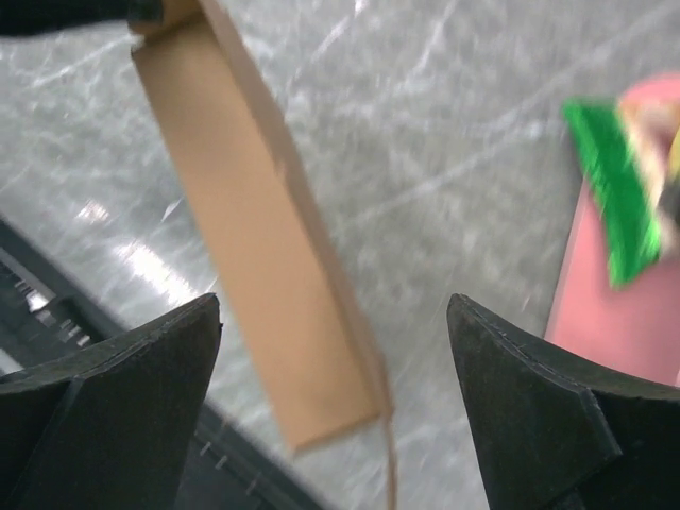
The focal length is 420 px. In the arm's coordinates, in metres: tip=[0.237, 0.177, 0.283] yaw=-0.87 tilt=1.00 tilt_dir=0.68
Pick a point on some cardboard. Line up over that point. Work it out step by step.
Cardboard: pixel (305, 329)
Where the gripper would land: (334, 304)
Gap right in the image: about -0.016 m
Gap up in the image: about -0.014 m
Image right, in the arm's axes = (cos(yaw), sin(yaw)) = (cos(-0.87), sin(-0.87)) = (0.645, -0.764)
Image up, in the arm's axes = (-sin(yaw), cos(yaw)) = (0.764, 0.645)
Move = gap right * image right + gap up * image up = -0.016 * (0.645, -0.764) + (-0.014) * (0.764, 0.645) = (-0.021, 0.003) m
New position = tip + move = (0.237, 0.177) + (-0.021, 0.003) = (0.216, 0.180) m
Length of the move = sqrt((-0.021)^2 + 0.003^2) = 0.021 m
Lined up before moving (within 0.02 m)? 0.021 >= 0.02, so no
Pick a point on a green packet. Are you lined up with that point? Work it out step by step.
Green packet: pixel (622, 143)
Where the gripper would land: (334, 304)
Gap right in the image: about 0.251 m
Gap up in the image: about 0.141 m
Image right, in the arm's axes = (cos(yaw), sin(yaw)) = (cos(-0.87), sin(-0.87)) = (0.645, -0.764)
Image up, in the arm's axes = (-sin(yaw), cos(yaw)) = (0.764, 0.645)
Move = gap right * image right + gap up * image up = 0.251 * (0.645, -0.764) + 0.141 * (0.764, 0.645) = (0.270, -0.101) m
New position = tip + move = (0.237, 0.177) + (0.270, -0.101) = (0.507, 0.076) m
Length of the move = sqrt(0.270^2 + (-0.101)^2) = 0.288 m
Lined up (within 0.02 m)? 0.288 >= 0.02, so no
